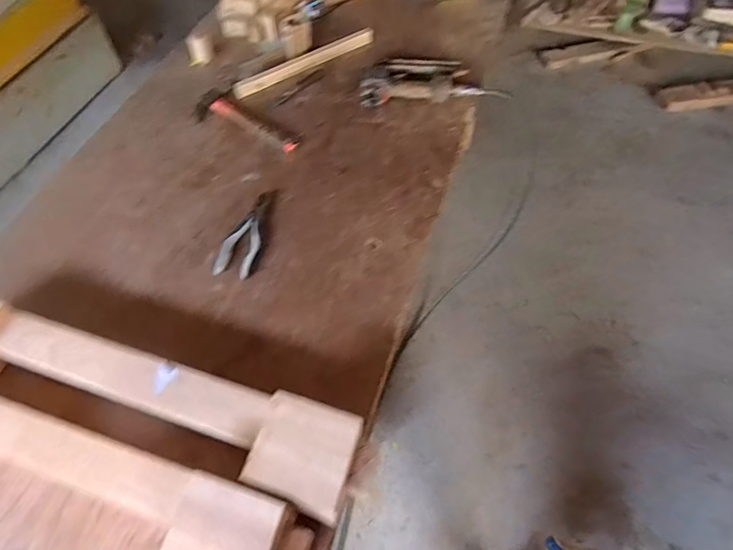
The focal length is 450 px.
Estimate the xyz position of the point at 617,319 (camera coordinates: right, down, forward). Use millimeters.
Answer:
(733, 130, 1429)

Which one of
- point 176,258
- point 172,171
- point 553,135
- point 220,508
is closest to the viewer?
point 220,508

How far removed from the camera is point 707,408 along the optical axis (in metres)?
1.338

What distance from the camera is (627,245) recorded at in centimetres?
163.3

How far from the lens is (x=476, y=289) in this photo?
1.553m

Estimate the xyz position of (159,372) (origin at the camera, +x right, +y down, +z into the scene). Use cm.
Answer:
(-29.7, 14.0, 62.1)

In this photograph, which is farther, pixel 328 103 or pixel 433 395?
pixel 433 395

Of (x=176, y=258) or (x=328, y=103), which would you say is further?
(x=328, y=103)

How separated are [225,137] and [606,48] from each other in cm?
169.9

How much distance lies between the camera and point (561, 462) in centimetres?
130.6

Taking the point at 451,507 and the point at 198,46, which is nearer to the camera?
the point at 198,46

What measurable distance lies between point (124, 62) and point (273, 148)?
179.1 cm

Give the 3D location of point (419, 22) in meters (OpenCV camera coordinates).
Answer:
(0.130, -0.648, 1.186)

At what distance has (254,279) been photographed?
31.16 inches

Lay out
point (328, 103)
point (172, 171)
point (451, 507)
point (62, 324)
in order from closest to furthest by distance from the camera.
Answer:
point (62, 324)
point (172, 171)
point (328, 103)
point (451, 507)

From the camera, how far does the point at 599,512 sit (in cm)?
122.5

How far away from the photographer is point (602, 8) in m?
1.860

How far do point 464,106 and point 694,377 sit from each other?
39.29 inches

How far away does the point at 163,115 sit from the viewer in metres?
1.027

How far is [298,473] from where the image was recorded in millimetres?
536

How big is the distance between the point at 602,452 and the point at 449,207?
0.895 m

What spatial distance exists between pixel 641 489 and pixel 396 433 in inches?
25.10

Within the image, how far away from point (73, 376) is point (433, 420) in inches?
39.23
